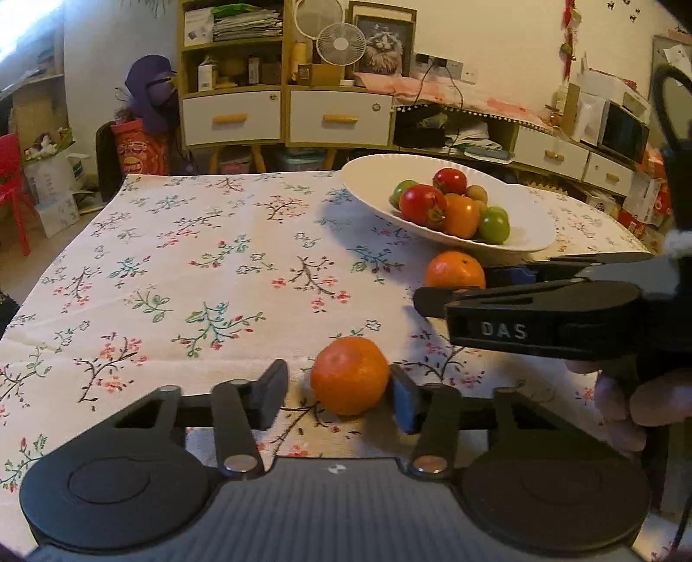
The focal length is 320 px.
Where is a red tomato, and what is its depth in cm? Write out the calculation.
Location: (421, 203)
Edges: (400, 199), (445, 211)
Span in pixels = sqrt((445 - 400)^2 + (211 - 199)^2) = 47 px
Real span ≈ 3.7 cm
Depth = focal length * real span / span in pixels = 320 * 3.7 / 47 = 25.2 cm
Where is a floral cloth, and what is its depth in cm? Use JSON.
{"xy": [193, 282], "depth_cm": 21.9}
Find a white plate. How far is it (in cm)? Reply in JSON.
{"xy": [371, 178], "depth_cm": 30.8}
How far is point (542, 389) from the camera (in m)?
0.16
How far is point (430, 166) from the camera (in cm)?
35.1
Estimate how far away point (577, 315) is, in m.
0.09
